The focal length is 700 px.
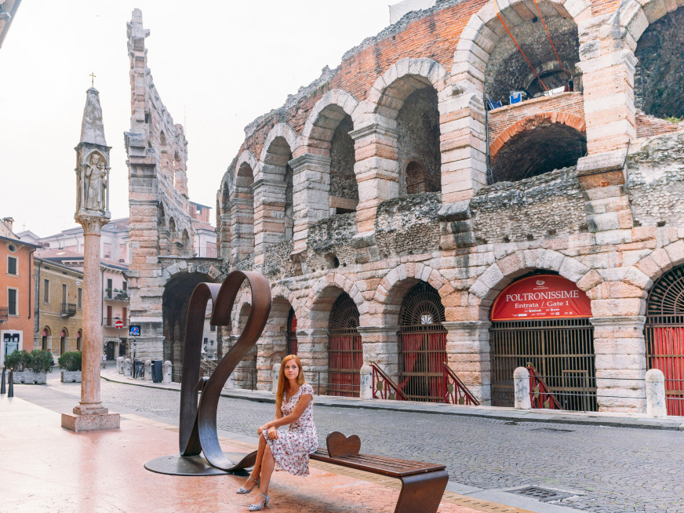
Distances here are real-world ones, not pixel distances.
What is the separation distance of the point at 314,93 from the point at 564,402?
11.3 meters

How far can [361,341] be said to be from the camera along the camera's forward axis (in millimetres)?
19640

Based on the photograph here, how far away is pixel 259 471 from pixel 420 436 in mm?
5345

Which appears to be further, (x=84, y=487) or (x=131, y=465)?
(x=131, y=465)

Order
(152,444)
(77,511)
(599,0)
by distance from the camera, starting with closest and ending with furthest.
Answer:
(77,511)
(152,444)
(599,0)

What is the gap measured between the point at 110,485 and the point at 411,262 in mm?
12051

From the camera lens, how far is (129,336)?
92.5 ft

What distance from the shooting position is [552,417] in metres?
12.7

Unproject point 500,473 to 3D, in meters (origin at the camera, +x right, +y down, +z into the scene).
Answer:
(1.65, 2.25, 7.42)

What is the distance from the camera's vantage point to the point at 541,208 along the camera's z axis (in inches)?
579

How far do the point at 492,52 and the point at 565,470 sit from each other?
490 inches

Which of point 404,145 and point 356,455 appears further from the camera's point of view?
point 404,145

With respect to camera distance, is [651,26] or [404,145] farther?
[404,145]

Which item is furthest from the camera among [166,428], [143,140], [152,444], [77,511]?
[143,140]

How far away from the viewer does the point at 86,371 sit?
32.5ft

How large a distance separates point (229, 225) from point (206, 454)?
21.3 metres

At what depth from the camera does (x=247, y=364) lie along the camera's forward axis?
2451 cm

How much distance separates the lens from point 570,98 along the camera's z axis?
617 inches

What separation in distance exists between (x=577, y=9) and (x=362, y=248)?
25.0 feet

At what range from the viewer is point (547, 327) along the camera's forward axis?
49.8 feet

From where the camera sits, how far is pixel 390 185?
60.9 ft

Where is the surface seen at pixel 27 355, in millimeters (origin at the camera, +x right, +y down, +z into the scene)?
(-10221, 3219, 22459)

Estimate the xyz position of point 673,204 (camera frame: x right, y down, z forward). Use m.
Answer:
(6.09, -0.97, 13.11)
